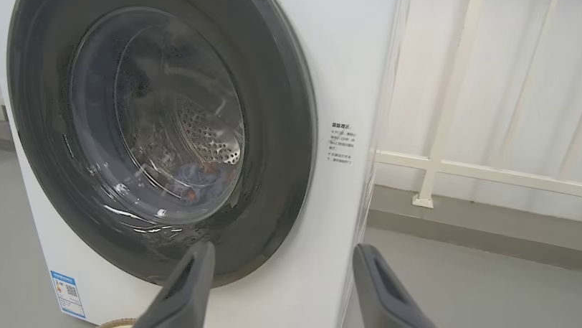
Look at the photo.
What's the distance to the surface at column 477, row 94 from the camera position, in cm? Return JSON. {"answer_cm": 102.8}
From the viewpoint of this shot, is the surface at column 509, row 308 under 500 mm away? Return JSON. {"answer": false}
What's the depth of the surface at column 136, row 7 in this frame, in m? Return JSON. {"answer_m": 0.417}
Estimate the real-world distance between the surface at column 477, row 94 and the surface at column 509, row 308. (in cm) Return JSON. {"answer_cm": 57.7}
